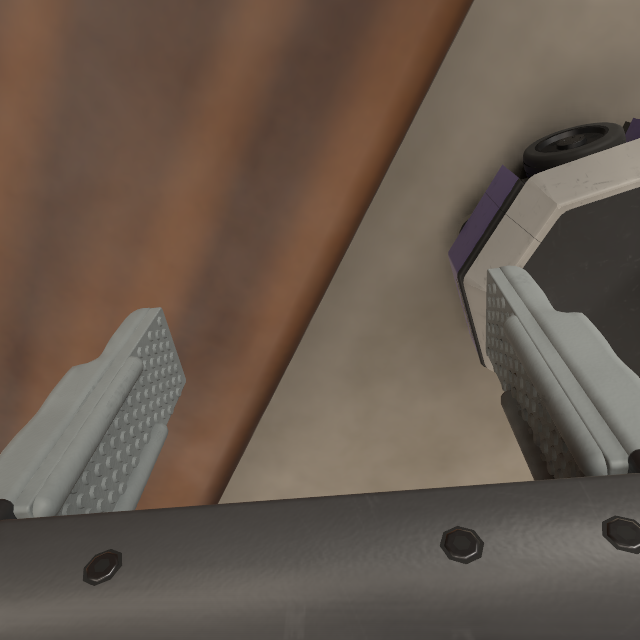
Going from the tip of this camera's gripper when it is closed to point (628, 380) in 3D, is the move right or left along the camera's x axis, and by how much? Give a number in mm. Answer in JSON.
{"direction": "right", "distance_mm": 54}

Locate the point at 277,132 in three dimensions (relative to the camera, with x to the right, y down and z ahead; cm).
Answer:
(-1.4, -6.3, 17.0)

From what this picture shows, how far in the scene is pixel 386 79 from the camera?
16.1cm

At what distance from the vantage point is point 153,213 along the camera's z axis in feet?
0.610

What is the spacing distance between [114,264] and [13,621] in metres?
0.157

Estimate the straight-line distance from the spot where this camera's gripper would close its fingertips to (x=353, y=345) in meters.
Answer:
1.063

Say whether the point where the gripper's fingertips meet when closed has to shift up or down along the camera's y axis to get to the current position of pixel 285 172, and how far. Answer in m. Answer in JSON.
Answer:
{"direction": "up", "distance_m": 0.054}

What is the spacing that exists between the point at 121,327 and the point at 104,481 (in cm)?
4.7

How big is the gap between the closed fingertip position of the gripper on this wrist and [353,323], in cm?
103.1

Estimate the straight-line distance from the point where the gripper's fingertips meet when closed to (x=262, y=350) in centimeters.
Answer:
6.6

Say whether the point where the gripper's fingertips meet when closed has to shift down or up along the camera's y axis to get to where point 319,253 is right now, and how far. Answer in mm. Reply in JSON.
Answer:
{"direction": "up", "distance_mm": 28}

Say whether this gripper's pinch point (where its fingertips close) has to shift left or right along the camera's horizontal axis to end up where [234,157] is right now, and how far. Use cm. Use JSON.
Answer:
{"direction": "left", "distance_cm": 3.1}

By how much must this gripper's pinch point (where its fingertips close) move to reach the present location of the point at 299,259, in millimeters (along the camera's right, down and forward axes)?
(-9, -26, 39)

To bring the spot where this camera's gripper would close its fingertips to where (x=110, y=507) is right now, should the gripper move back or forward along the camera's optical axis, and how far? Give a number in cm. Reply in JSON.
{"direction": "back", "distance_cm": 4.1}

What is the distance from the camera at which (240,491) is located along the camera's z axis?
147.5 centimetres

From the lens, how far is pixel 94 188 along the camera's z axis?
182mm

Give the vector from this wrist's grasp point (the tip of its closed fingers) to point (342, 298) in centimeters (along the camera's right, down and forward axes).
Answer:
(5.0, -5.2, 99.8)

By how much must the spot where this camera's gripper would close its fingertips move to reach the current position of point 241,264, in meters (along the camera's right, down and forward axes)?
(-0.032, -0.024, 0.041)

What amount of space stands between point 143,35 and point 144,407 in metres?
0.115

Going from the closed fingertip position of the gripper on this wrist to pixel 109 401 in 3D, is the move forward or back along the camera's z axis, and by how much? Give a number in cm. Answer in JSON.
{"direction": "back", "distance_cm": 4.1}
